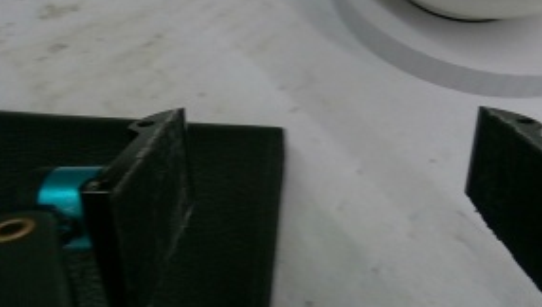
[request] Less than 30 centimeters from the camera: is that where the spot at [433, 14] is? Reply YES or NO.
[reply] YES
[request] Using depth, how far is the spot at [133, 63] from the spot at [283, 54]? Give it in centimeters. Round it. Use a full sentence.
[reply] The vector from the spot at [133, 63] to the spot at [283, 54] has a length of 7 centimeters.
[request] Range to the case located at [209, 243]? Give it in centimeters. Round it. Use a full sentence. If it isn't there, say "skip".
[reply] The range from the camera to the case located at [209, 243] is 14 centimeters.
